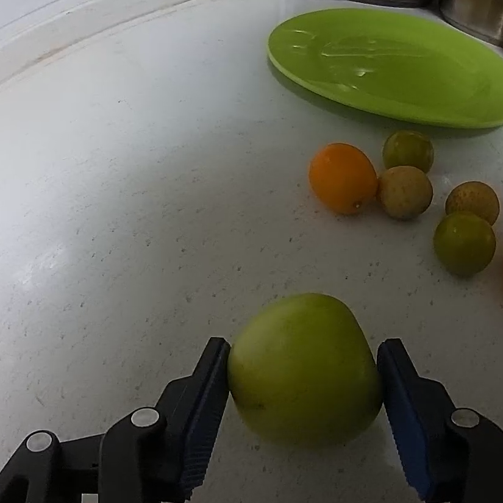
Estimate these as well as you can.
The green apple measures 4.2 cm across.
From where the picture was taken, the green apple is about 9.3 cm away.
